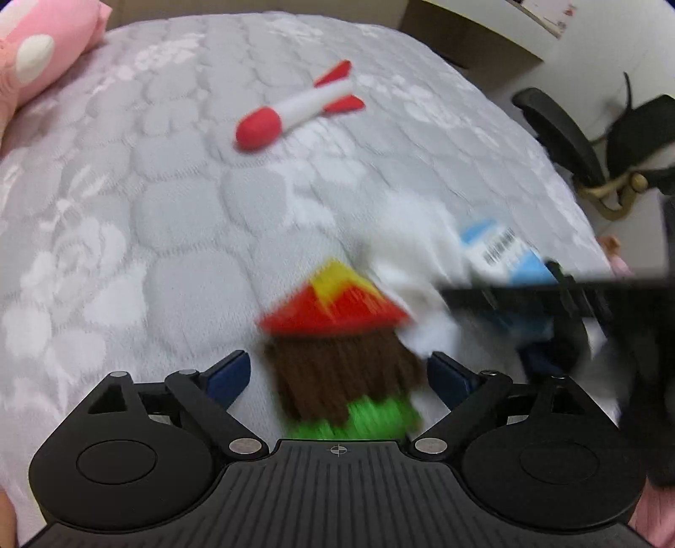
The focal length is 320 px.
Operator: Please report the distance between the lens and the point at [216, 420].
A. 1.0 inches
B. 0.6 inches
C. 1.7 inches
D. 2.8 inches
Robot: D
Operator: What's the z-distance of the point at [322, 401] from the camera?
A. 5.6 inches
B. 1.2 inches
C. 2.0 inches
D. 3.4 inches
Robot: A
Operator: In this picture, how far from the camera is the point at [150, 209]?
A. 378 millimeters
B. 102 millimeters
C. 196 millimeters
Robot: C
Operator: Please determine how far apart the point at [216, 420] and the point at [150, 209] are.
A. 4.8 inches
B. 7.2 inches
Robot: B
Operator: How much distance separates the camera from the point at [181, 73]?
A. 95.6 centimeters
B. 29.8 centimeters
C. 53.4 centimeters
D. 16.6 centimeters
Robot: B
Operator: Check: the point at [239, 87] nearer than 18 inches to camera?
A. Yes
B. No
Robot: A
